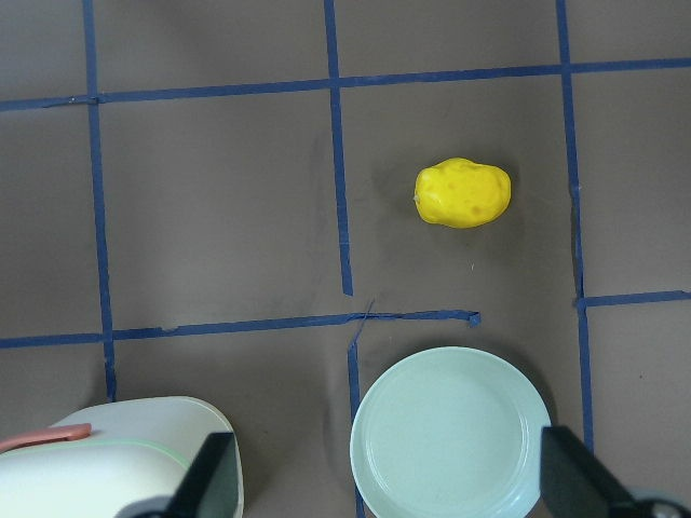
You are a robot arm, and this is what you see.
What distance is the surface at x=15, y=288 from the camera at, in millimeters?

approx. 502 millimetres

Which is closest to the camera between the surface at x=167, y=467 and the surface at x=363, y=246?

the surface at x=167, y=467

Compute the depth of the surface at x=374, y=138 in camera coordinates. Give it in millimeters.

approx. 506 millimetres

